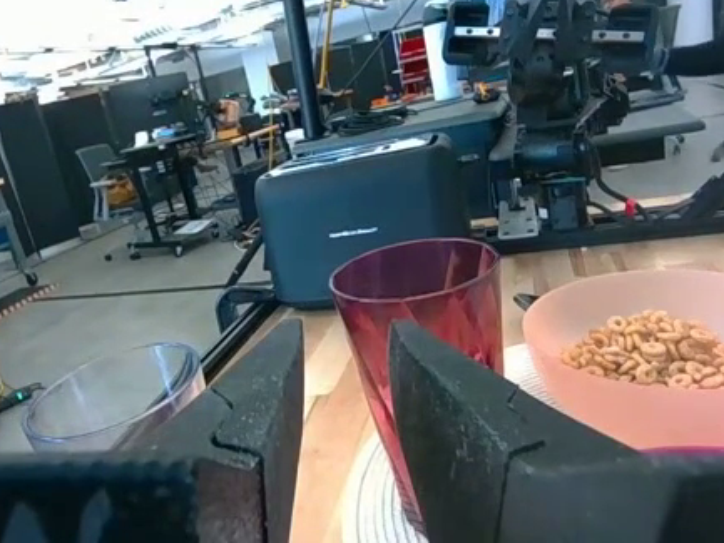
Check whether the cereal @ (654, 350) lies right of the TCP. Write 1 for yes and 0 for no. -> 1
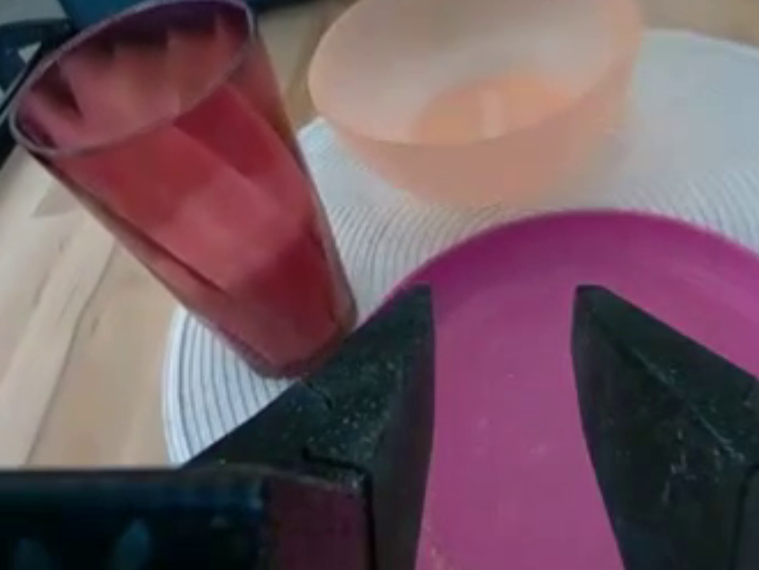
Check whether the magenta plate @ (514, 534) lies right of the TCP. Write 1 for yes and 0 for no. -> 1
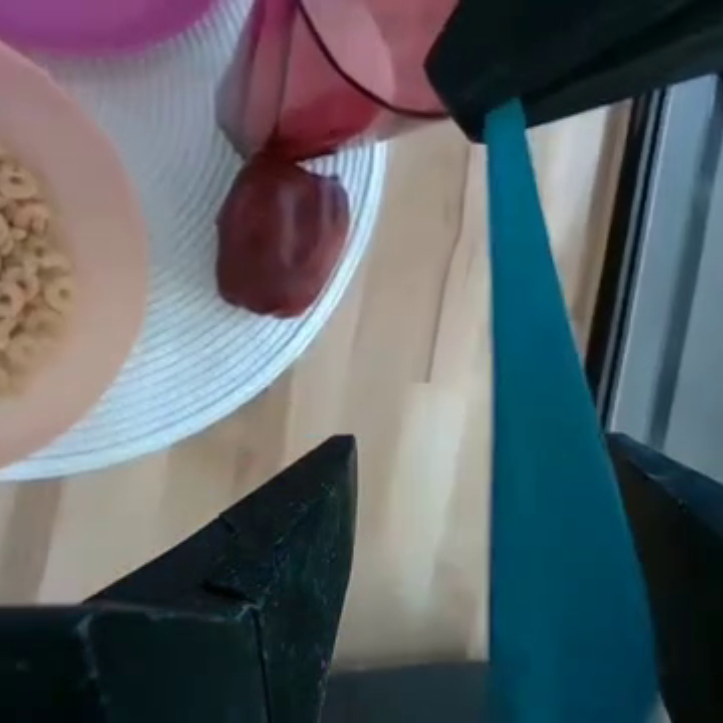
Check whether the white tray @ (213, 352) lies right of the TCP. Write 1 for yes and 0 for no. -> 0
